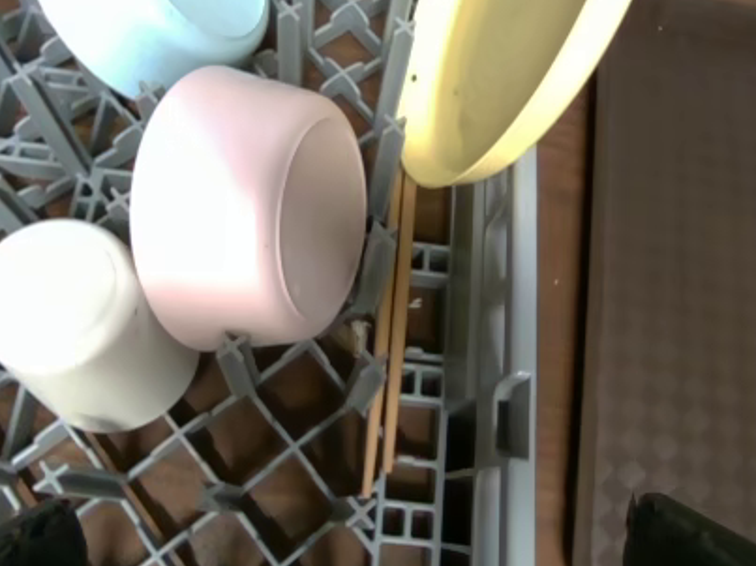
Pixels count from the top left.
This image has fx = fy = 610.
[request] Swinging the camera left or right would put the yellow plate at [514, 30] farther from the centre of view. Which is it?
a: left b: right
[reply] a
[request] To make the centring error on the yellow plate at [514, 30] worse, should the camera be rotated right or left?
a: right b: left
[reply] b
